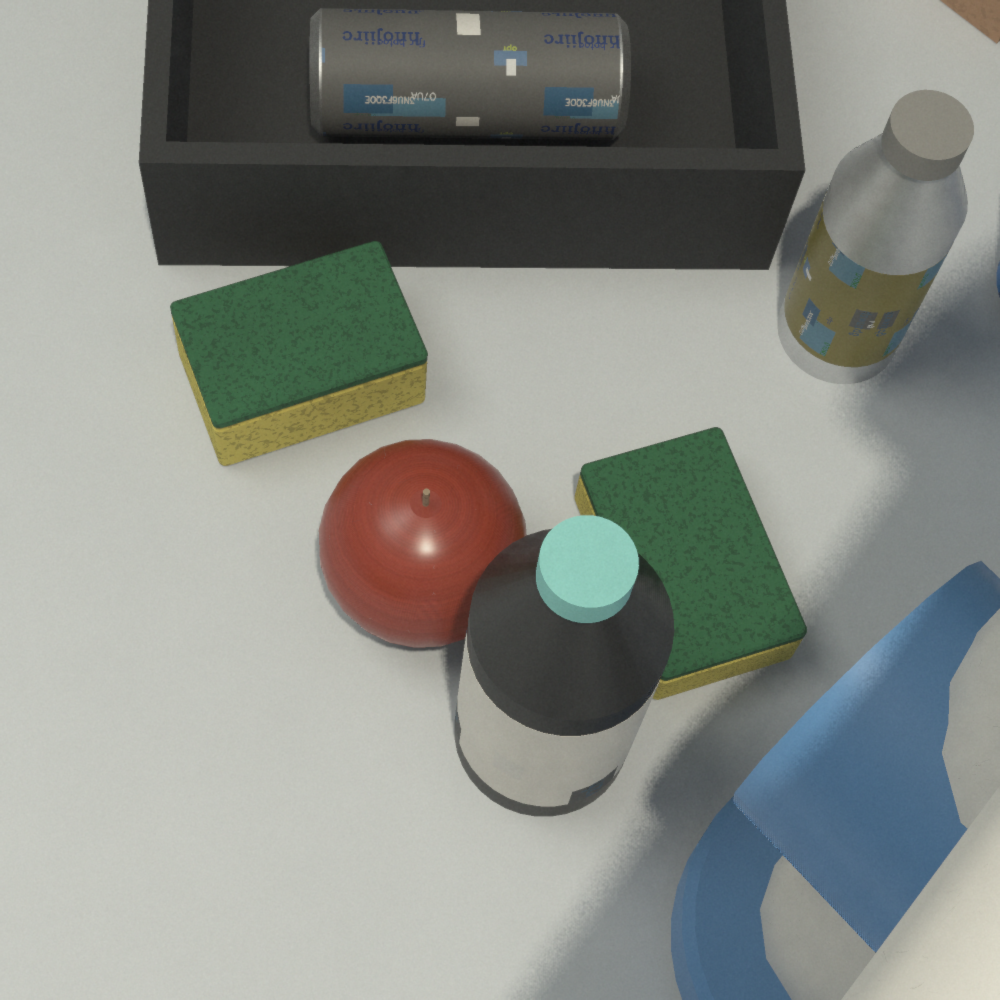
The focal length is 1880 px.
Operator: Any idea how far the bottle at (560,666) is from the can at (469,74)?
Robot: around 30.2 cm
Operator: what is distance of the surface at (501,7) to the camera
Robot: around 85.6 cm
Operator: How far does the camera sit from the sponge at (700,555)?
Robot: around 72.1 cm
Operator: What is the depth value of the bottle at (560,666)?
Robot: around 58.6 cm
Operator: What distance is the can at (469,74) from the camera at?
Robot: around 78.1 cm
